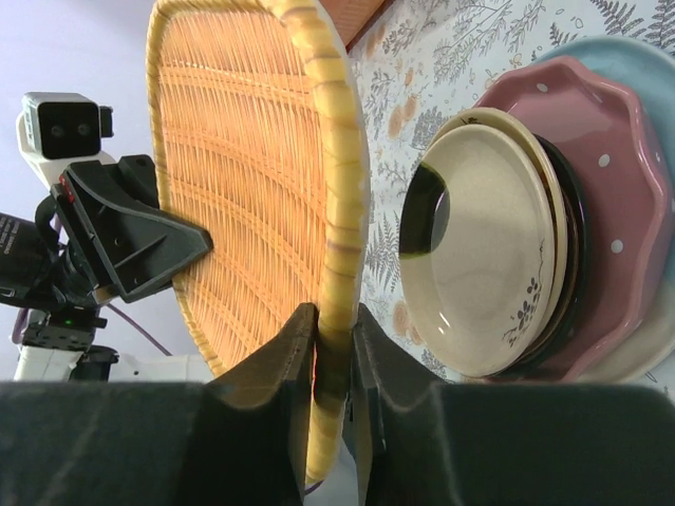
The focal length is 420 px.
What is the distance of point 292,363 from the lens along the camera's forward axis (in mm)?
88

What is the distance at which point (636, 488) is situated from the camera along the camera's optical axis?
0.095ft

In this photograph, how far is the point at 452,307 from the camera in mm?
282

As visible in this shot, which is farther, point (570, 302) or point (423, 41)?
point (423, 41)

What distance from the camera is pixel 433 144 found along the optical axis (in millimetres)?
285

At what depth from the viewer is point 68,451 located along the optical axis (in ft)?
0.101

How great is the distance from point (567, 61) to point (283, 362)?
0.218 meters

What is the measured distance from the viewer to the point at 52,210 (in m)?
0.307

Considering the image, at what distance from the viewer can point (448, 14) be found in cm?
40.2

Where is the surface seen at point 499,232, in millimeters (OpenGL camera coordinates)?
(94, 12, -240)

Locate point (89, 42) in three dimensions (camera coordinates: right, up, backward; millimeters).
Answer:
(-450, 381, -748)

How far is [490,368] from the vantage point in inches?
8.93

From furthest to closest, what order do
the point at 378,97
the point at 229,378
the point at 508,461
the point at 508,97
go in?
the point at 378,97
the point at 508,97
the point at 229,378
the point at 508,461

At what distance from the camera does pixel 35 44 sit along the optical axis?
0.727 m

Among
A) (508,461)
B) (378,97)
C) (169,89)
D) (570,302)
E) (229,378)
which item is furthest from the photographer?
(378,97)

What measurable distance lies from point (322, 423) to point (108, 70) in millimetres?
861

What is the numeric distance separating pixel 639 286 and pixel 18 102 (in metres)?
0.941

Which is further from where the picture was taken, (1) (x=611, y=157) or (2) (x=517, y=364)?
(2) (x=517, y=364)

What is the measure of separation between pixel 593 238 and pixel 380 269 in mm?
328

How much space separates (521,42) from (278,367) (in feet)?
1.020

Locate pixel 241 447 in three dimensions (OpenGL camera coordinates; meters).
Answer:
(-0.011, -0.023, -0.048)

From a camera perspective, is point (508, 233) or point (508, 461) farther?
point (508, 233)

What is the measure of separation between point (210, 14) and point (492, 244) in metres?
0.188
